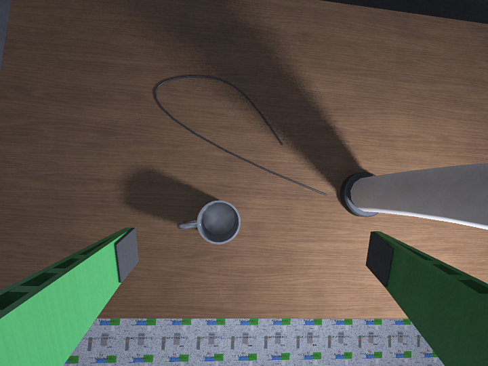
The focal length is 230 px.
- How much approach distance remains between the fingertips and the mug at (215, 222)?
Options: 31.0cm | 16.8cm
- 31.0cm
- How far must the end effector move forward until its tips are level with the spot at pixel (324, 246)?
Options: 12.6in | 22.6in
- 12.6in
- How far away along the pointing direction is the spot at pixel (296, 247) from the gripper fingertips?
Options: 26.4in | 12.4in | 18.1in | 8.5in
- 12.4in
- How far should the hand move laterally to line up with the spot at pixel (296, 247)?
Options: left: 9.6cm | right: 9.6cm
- right: 9.6cm
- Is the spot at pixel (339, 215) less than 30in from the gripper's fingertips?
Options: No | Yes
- Yes
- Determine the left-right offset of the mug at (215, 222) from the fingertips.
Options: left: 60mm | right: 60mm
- left: 60mm
